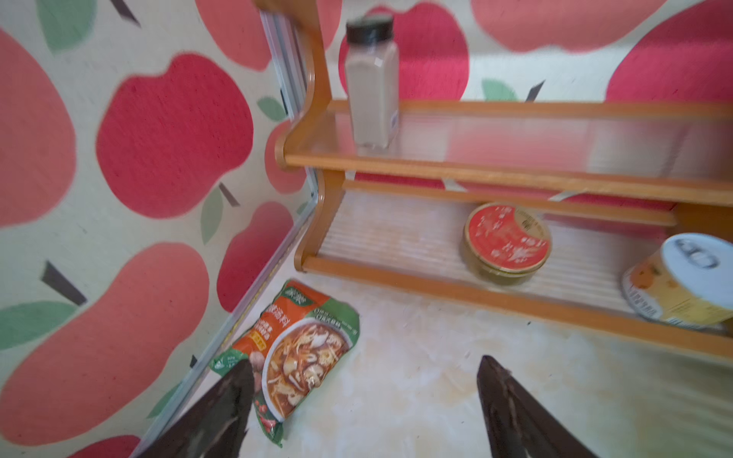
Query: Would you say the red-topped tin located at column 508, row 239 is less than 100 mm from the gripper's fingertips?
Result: No
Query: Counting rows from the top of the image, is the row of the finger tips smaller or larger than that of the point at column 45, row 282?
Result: Larger
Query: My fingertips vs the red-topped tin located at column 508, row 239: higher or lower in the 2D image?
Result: Lower
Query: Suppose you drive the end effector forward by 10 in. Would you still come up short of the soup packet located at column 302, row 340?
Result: No
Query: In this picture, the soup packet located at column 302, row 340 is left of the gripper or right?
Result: Left
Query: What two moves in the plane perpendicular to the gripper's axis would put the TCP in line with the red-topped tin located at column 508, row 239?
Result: 181 mm right / 69 mm down
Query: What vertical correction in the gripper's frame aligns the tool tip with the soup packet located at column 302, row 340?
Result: 150 mm down
